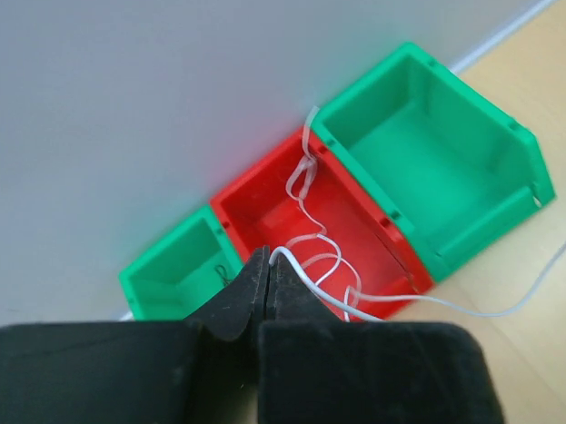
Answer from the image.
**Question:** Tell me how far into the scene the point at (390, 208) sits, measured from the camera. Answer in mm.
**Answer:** 281 mm.

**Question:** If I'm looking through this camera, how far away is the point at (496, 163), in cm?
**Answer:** 31.1 cm.

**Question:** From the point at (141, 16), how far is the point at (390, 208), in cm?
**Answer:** 21.1 cm.

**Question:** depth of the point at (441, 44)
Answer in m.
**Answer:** 0.348 m.

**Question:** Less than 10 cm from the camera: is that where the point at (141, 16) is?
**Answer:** No.

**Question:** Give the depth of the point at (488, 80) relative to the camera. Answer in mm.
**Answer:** 367 mm.

